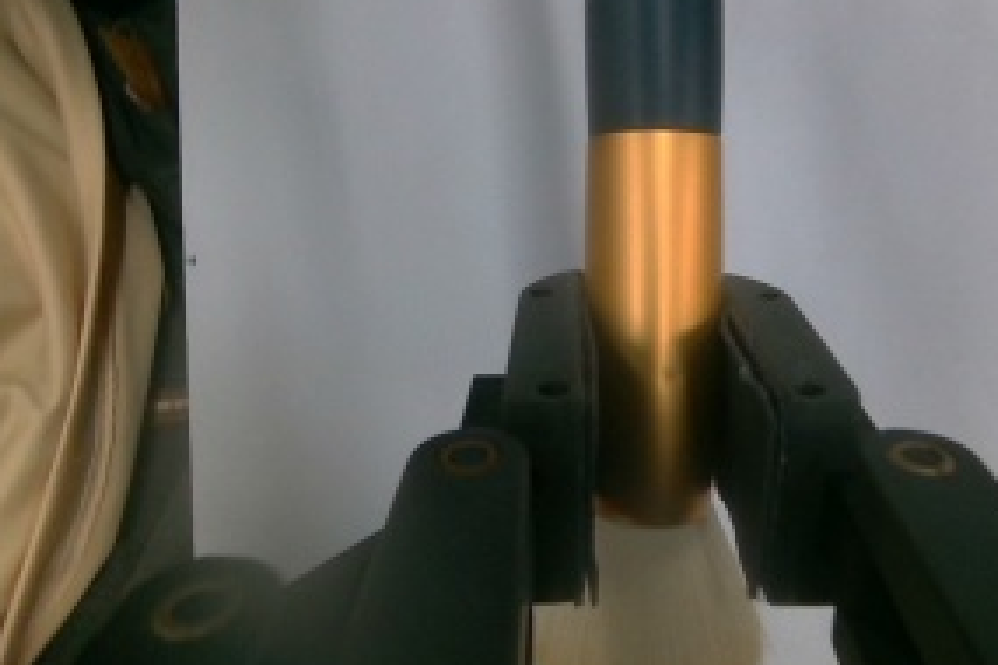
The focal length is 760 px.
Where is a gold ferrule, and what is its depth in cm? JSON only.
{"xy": [649, 166], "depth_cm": 7.5}
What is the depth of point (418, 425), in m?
0.178
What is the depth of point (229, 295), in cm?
18.7
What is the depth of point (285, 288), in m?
0.186
